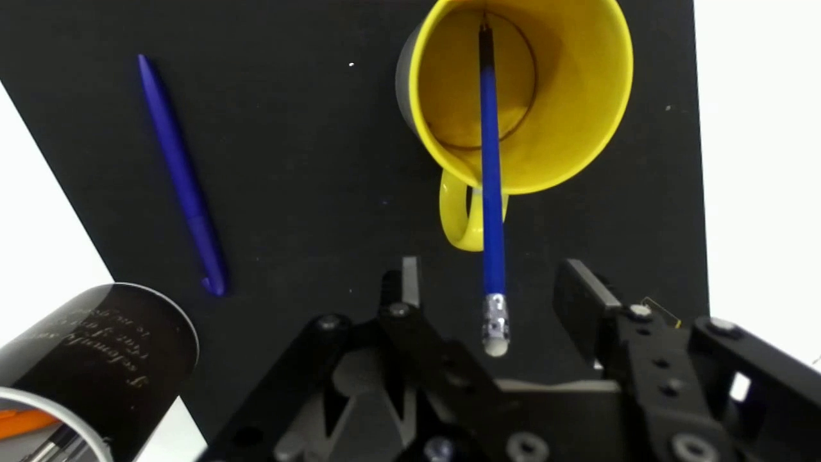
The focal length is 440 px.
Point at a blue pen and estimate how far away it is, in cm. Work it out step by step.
Pixel: (189, 194)
Edges: (147, 58), (220, 295)
Size in pixels = sqrt((220 - 147)^2 + (295 - 58)^2) = 248 px
Physical size: about 13.7 cm
Depth = focal length * physical size / size in pixels = 440 * 13.7 / 248 = 24.3 cm
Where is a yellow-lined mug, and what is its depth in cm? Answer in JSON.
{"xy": [562, 45], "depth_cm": 19.7}
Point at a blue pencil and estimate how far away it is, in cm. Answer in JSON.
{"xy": [497, 325], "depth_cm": 13.3}
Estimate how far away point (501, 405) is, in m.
0.080
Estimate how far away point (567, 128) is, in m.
0.194
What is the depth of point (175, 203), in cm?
25.7
